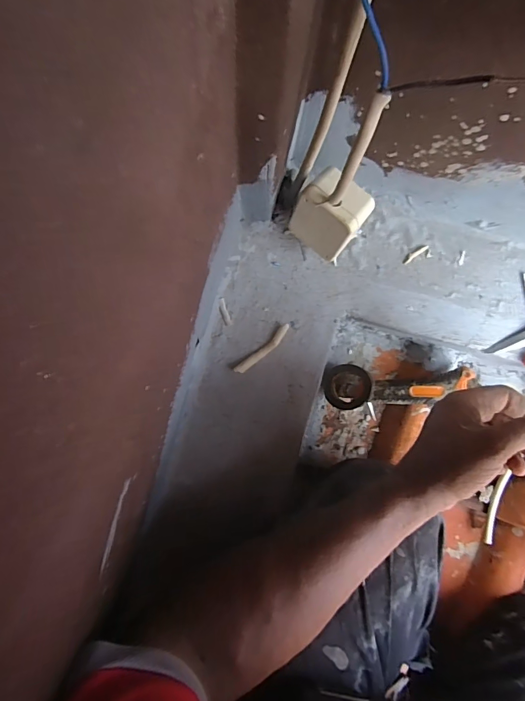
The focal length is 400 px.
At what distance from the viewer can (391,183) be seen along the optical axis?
382 millimetres

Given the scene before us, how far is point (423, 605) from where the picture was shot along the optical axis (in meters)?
0.374

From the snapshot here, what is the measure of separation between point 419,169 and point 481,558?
50.0cm

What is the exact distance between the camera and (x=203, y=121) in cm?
18.9

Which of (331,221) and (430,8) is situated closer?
(430,8)

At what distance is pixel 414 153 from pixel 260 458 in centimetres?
33.4

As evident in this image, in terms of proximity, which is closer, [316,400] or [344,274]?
[344,274]

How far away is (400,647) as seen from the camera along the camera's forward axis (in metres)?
0.364

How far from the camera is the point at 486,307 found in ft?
1.429

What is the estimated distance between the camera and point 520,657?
44.2 centimetres

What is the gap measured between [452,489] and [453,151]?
27.1 cm

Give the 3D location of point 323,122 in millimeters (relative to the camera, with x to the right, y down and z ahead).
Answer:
(44, -163, 285)

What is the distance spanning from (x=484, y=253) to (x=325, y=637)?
0.407 meters

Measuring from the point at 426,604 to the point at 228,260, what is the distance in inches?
15.17

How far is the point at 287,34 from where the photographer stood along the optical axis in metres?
0.190

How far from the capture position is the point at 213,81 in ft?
0.612

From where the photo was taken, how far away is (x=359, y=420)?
20.46 inches

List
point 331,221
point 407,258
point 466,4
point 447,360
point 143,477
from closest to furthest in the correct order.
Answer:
point 466,4 < point 143,477 < point 331,221 < point 407,258 < point 447,360

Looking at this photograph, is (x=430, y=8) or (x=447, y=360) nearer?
(x=430, y=8)

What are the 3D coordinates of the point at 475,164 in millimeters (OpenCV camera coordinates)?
(176, -153, 329)

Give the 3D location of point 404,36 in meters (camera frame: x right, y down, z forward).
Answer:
(0.086, -0.191, 0.243)

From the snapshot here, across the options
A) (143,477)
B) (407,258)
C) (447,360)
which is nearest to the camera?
(143,477)

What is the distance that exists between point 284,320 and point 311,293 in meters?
0.041
